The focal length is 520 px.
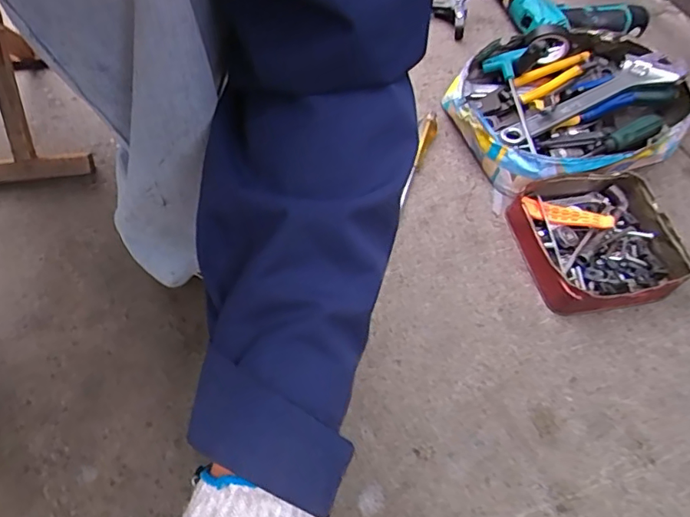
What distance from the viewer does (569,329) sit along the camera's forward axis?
0.619 meters

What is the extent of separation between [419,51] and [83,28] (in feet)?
0.612

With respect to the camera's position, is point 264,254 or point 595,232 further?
point 595,232

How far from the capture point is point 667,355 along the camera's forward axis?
1.999 ft

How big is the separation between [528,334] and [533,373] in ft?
0.147

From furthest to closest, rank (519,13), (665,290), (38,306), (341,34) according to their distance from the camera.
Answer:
(519,13) > (665,290) > (38,306) > (341,34)

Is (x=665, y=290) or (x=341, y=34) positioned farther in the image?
(x=665, y=290)

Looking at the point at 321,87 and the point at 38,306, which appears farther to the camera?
the point at 38,306

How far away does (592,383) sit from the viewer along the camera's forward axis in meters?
0.584

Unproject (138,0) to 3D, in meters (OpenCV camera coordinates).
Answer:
(-0.099, -0.123, 0.239)

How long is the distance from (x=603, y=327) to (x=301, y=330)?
0.494 meters

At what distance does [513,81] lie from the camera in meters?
0.761

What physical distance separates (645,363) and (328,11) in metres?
0.535

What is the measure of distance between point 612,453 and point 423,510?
19.8 centimetres

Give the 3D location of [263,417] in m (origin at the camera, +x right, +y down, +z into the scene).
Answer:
(-0.036, 0.070, 0.228)

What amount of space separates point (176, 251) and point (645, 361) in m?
0.504

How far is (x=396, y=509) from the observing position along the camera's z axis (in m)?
0.500

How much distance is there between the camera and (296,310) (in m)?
0.243

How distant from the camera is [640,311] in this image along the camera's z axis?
63.8 cm

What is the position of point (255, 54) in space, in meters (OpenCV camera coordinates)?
(-0.043, -0.099, 0.249)

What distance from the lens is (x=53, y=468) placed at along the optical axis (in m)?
0.473

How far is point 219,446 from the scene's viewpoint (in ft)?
0.754

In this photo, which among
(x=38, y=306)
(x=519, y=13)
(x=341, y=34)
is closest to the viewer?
(x=341, y=34)
